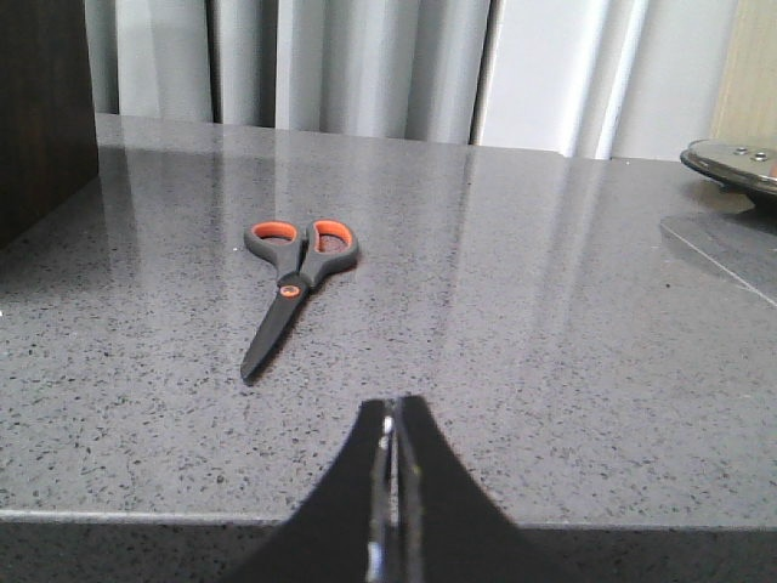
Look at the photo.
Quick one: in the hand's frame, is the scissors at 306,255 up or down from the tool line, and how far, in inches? 2 in down
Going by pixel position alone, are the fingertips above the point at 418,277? no
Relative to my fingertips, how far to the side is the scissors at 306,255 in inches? 2 in to the left
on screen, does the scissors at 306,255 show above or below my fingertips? above
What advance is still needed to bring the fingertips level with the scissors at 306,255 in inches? 10 in
